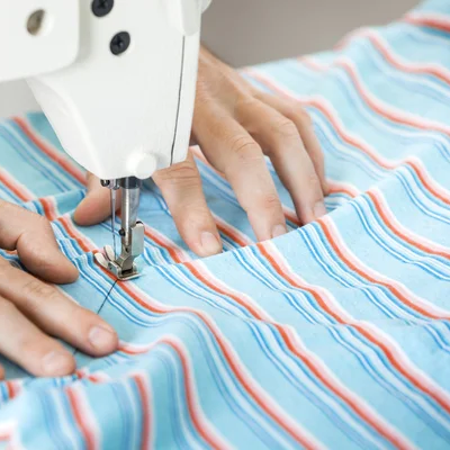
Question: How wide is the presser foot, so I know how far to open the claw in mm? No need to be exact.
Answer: 21

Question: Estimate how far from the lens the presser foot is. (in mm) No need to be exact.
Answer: 710

